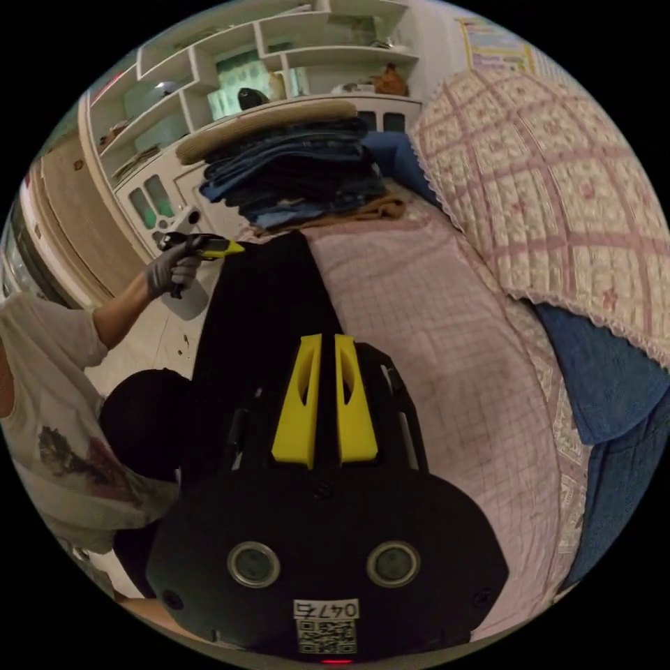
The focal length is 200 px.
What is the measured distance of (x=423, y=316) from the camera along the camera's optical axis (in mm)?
357

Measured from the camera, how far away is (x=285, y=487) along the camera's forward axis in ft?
0.147

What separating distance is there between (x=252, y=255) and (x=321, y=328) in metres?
0.321

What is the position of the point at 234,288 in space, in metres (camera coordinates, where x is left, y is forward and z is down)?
(0.240, 0.410, -0.117)

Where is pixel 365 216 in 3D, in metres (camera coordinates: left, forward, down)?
(-0.086, 0.552, -0.391)

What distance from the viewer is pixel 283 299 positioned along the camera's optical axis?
381mm

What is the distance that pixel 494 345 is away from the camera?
31.1 cm

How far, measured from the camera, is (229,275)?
0.439 m

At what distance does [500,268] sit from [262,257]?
60.2 cm

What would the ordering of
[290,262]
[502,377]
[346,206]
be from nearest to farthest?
[502,377] < [290,262] < [346,206]

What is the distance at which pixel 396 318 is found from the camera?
0.360m

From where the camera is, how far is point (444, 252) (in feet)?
1.452

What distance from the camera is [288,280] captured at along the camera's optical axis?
407mm

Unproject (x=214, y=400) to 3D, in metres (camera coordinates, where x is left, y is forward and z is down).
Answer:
(0.209, 0.284, 0.104)

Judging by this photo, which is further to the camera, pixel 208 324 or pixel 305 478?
pixel 208 324

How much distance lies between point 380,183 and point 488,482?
0.791 m

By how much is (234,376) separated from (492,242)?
0.645 meters

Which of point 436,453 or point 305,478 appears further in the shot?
point 436,453

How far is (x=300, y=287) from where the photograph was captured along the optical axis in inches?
15.46

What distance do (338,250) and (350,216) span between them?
0.195 m

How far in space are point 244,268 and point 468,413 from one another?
22.34 inches

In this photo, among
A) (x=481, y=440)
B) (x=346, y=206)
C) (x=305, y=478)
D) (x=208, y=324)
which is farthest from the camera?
(x=346, y=206)

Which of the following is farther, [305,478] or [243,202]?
[243,202]
